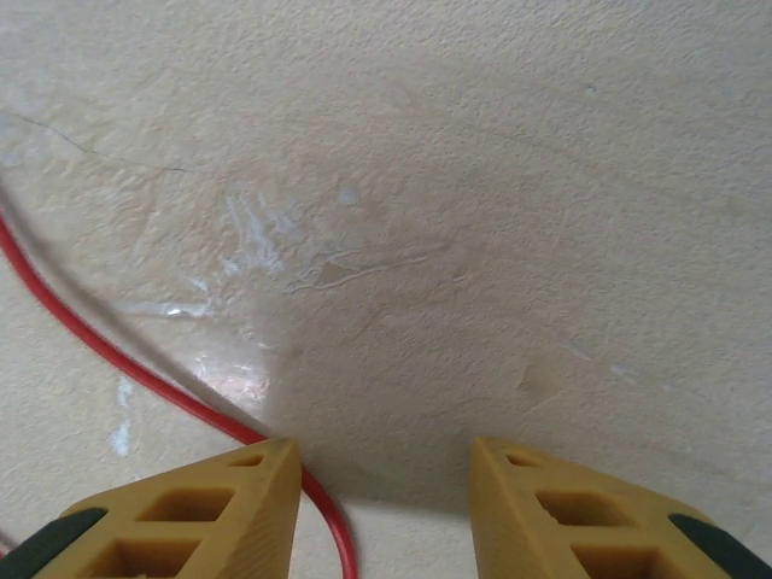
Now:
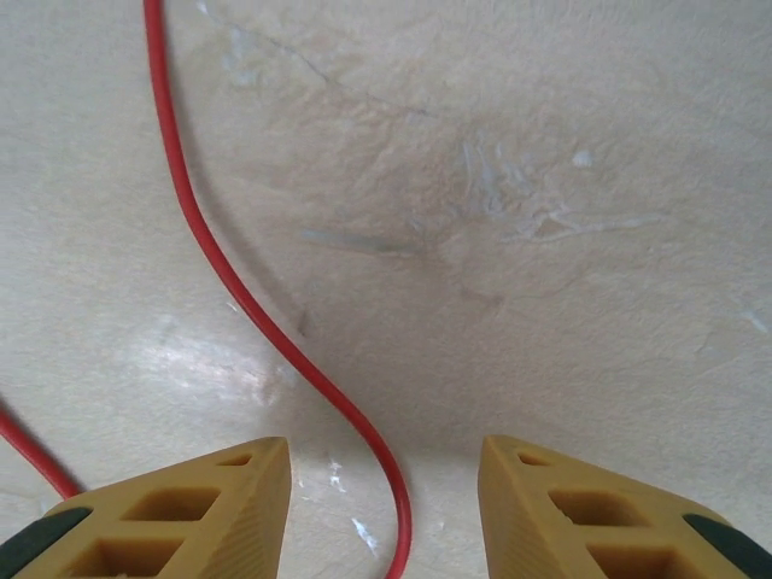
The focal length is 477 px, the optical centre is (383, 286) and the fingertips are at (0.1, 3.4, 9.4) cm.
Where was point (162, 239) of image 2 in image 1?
out of view
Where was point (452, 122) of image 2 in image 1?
[210, 175]
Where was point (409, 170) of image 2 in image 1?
[180, 230]
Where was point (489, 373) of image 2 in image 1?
[305, 428]
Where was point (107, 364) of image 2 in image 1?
out of view
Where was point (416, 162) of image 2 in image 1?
[185, 220]
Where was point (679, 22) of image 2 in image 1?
[417, 35]
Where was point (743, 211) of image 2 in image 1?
[534, 230]
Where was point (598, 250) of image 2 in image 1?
[387, 289]
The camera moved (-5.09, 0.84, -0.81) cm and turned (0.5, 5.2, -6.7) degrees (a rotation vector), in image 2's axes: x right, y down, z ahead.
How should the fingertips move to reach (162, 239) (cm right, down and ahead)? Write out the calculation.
Match in image 1: out of view, so can't triangulate
Depth by eye ≈ 10.3 cm
Right of the camera = (x − centre x) × depth / focal length = (162 − 383) × 10.3 / 477 = -4.8 cm
Down from the camera = (y − centre y) × depth / focal length = (239 − 286) × 10.3 / 477 = -1.0 cm
From the fingertips = (right, down, depth) − fingertips = (-4.8, -1.0, 10.3) − (0.1, 3.4, 9.4) = (-4.9, -4.4, 0.9) cm
Is that point where the fingertips would close? no
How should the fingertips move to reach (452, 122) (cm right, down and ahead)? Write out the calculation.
Match in image 1: (210, 175)
Lens distortion: small
Without the rotation = (210, 175) rotated by (-0.5, -5.2, 6.7) degrees = (174, 153)
Parallax in x = 174 − 452 = -278 px
Pixels from centre = 174 − 383 = -209 px
Depth = (focal length × move right − pixels from centre × move ahead) / parallax = (477 × (-5.09) − (-209) × (-0.81)) / (-278) = (-2427.93 − 169.29) / (-278) = -2597.22 / (-278) = 9.3 cm
Right of the camera = (x − centre x) × depth / focal length = (452 − 383) × 9.3 / 477 = 1.3 cm
Down from the camera = (y − centre y) × depth / focal length = (122 − 286) × 9.3 / 477 = -3.2 cm
From the fingertips = (right, down, depth) − fingertips = (1.3, -3.2, 9.3) − (0.1, 3.4, 9.4) = (1.2, -6.6, -0.1) cm
Is that point where the fingertips would close? no
